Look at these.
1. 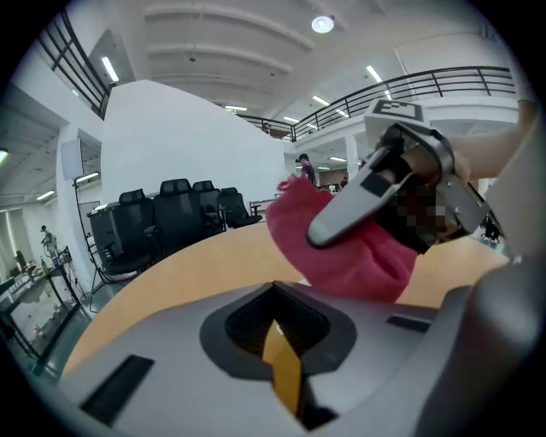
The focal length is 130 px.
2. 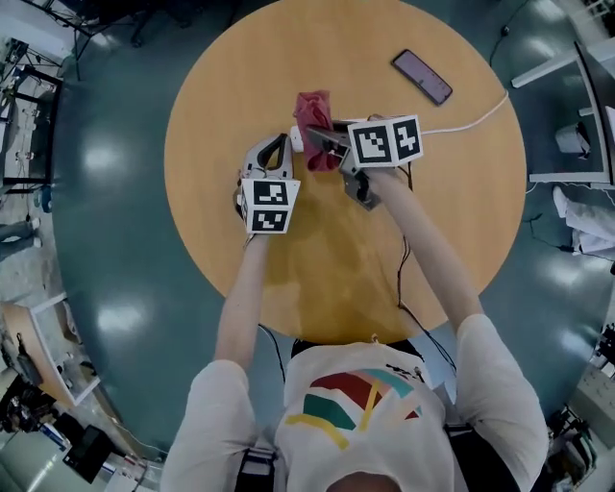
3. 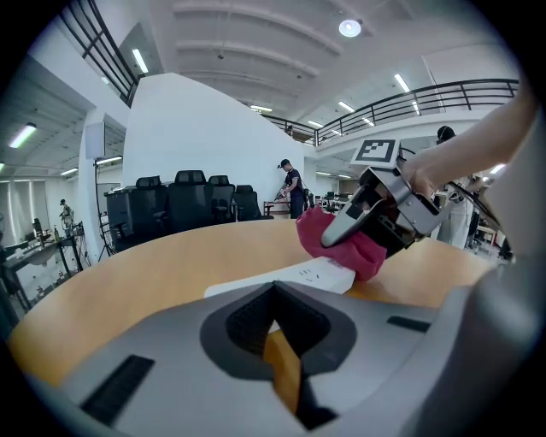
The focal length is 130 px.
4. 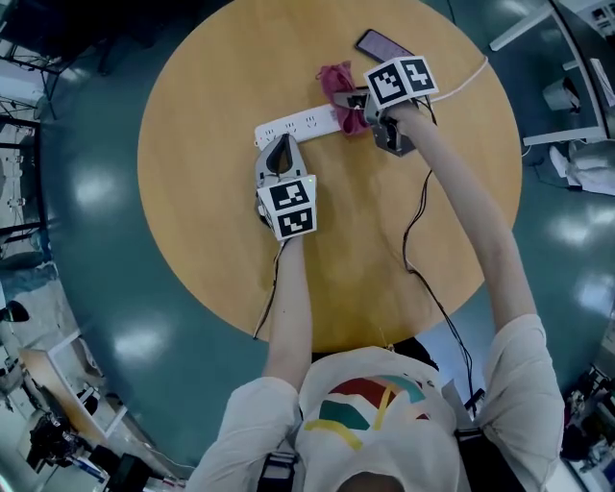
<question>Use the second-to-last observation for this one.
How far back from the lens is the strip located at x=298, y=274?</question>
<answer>About 5.6 in</answer>
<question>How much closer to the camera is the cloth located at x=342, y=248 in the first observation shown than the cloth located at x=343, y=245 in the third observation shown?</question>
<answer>2.9 in</answer>
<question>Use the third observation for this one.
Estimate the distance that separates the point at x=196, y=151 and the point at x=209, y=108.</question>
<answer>About 40.7 in</answer>
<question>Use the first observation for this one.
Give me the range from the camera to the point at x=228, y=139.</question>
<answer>About 98.3 in</answer>
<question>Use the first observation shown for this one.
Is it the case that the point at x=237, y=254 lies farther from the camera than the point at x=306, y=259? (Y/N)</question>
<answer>Y</answer>
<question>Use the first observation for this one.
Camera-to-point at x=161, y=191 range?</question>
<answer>About 45.1 in</answer>
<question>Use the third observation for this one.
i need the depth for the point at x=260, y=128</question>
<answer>About 105.3 in</answer>
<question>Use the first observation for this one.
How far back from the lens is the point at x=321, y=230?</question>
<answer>About 3.8 in</answer>
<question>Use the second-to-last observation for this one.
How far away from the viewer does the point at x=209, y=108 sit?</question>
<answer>About 80.0 in</answer>
